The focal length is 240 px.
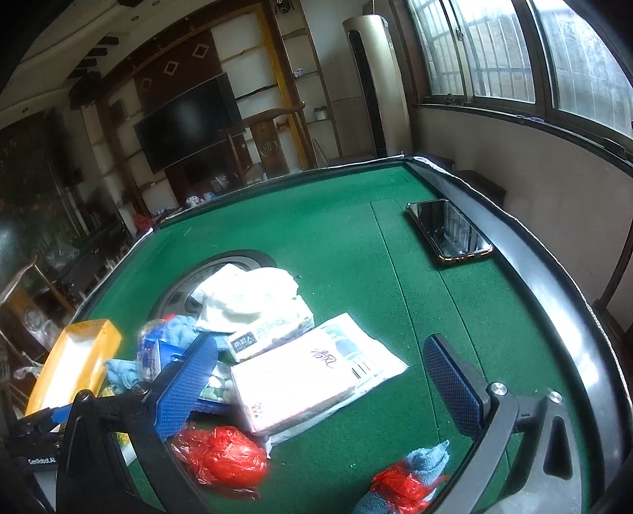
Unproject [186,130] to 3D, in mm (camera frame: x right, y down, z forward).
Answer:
(-1335, -1395, 1916)

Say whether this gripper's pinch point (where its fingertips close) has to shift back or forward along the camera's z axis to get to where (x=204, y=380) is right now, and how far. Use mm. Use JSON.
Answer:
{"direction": "back", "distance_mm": 39}

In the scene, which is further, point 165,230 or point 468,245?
point 165,230

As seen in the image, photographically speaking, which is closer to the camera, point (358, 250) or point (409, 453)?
point (409, 453)

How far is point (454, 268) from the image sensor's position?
24.4cm

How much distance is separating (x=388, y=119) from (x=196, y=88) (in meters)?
1.822

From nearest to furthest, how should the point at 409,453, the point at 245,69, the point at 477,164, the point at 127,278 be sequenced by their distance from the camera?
the point at 409,453, the point at 127,278, the point at 477,164, the point at 245,69

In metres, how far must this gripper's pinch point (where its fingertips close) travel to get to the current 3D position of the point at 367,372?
0.064

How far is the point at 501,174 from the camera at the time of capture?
0.901m

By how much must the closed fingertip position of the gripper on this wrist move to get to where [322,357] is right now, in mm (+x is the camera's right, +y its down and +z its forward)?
(2, 24, 27)

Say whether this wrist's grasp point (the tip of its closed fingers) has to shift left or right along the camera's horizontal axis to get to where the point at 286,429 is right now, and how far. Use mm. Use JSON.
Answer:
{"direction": "left", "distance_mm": 23}

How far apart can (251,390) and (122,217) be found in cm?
342.1

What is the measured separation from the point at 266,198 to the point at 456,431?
1.960 ft

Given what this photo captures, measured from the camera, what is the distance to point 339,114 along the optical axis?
187.0 cm

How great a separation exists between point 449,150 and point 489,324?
1629 millimetres

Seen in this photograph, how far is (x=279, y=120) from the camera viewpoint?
2019 mm

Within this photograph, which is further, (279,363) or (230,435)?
(279,363)

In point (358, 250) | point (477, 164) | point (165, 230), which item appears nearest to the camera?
point (358, 250)

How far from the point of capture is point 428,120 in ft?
4.845

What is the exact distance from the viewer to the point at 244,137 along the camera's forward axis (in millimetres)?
2124

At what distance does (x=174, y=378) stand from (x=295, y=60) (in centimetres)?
241.5

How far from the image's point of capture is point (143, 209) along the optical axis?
8.022 ft

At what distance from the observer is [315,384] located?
0.140 m

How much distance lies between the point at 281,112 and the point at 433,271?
43.32 inches

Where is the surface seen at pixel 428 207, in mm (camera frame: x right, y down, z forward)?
(171, -93, 343)

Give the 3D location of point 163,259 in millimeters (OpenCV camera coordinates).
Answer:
(-351, -19, 475)

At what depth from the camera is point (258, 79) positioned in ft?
5.728
